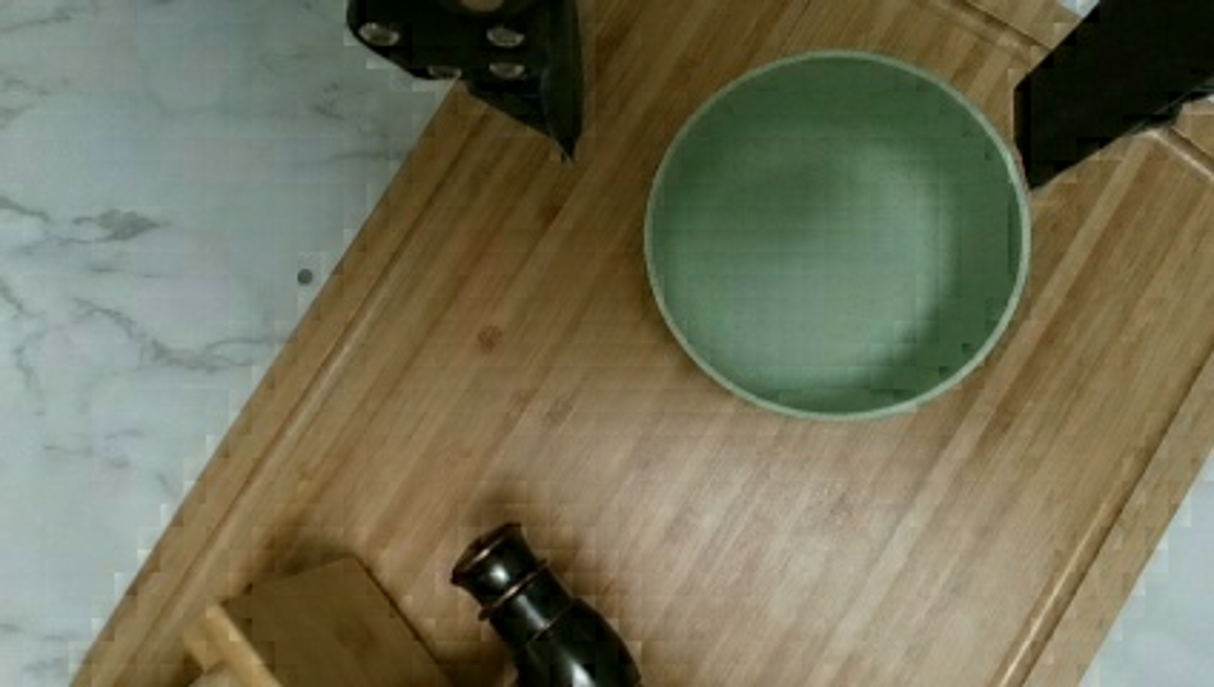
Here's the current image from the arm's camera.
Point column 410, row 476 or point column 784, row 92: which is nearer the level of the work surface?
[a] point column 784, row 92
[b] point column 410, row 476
[b]

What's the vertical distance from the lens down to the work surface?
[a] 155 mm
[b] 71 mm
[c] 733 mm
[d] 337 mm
[d]

